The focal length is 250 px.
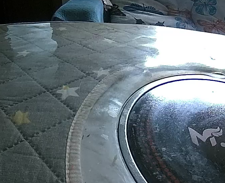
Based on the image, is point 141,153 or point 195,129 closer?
point 141,153

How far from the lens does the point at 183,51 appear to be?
15.85 inches

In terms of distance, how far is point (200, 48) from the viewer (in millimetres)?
423

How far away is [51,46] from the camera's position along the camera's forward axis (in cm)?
39.7

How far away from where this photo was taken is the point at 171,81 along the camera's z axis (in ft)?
1.011

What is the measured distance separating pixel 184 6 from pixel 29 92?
162.4 centimetres

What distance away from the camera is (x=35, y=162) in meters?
0.178

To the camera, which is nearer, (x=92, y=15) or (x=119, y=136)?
(x=119, y=136)

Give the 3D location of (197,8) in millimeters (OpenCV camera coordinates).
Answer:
(604, -607, 1641)

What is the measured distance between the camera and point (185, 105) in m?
0.263

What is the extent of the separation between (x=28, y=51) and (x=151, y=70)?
0.628 ft

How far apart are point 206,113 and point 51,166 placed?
0.554 ft

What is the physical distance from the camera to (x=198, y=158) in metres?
0.195

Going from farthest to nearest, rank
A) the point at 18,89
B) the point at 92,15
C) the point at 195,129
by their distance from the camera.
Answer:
the point at 92,15
the point at 18,89
the point at 195,129

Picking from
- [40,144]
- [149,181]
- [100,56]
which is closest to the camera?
[149,181]

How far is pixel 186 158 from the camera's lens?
0.194 m

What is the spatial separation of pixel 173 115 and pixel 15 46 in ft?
0.945

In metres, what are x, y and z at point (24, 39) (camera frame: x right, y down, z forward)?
(-0.158, -0.099, 0.433)

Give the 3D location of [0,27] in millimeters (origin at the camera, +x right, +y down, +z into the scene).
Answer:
(-252, -157, 525)

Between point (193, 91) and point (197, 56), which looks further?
point (197, 56)

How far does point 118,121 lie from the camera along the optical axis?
23.3 centimetres

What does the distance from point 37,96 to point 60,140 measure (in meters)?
0.080

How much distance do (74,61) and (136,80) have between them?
9.3 centimetres
